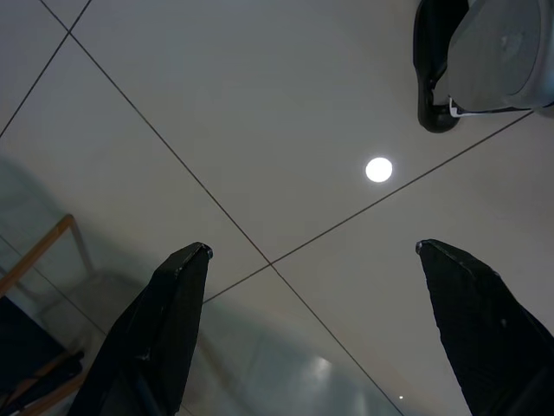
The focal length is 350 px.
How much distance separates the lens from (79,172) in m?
0.817

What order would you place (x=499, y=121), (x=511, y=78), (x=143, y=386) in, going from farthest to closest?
(x=499, y=121)
(x=511, y=78)
(x=143, y=386)

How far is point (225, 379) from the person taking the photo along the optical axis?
90.5 cm

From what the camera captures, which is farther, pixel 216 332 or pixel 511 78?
pixel 216 332

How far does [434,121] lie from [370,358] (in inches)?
22.45

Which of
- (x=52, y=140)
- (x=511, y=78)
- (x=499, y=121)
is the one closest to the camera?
(x=511, y=78)

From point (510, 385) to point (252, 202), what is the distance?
65.9cm

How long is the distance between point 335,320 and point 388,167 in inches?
14.64

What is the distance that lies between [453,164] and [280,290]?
0.434 meters

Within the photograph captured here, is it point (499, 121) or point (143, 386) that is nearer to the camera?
point (143, 386)

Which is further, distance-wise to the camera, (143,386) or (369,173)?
(369,173)

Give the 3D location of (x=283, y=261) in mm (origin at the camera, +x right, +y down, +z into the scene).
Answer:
(12, 118, 743)

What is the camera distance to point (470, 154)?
1.903 feet

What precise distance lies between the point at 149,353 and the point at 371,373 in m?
0.898

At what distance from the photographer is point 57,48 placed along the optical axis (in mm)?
701

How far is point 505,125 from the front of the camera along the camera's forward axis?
0.564 meters

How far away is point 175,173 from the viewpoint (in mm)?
745

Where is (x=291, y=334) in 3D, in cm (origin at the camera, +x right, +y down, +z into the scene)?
(3.2, 30.4, 83.2)

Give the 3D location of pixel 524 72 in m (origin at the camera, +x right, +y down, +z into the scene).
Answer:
(0.138, -0.074, 0.198)

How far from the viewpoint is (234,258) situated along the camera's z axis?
0.785m

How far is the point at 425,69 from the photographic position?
0.509 m

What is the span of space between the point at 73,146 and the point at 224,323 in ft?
1.749

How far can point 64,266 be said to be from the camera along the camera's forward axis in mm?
891
